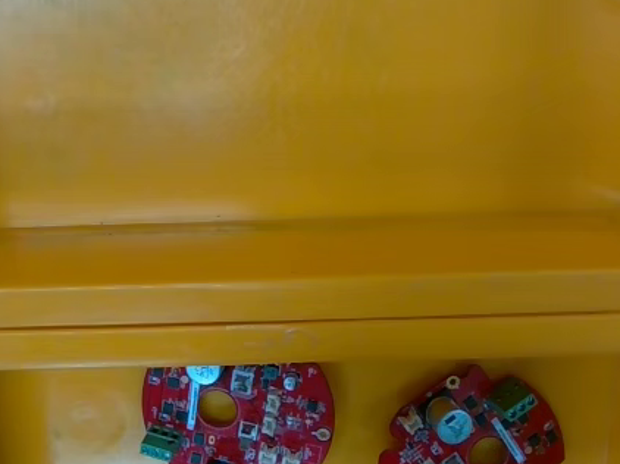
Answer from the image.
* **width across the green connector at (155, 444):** 1.7 centimetres
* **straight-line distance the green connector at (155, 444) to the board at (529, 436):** 17.6 centimetres
